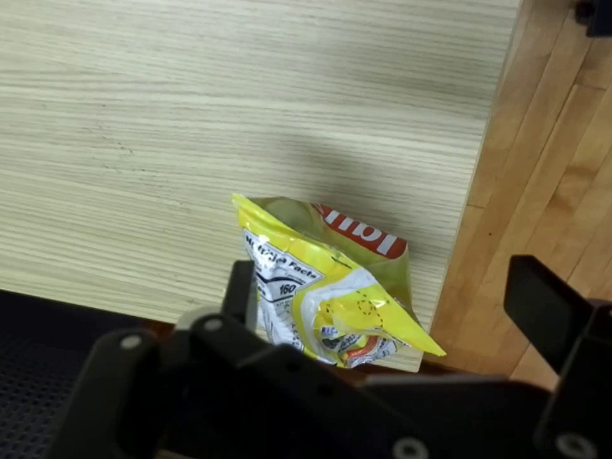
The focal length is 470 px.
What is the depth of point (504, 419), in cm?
8.7
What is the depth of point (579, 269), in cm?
105.3
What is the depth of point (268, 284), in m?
0.23
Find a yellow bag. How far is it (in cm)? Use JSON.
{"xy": [331, 262], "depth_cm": 22.1}
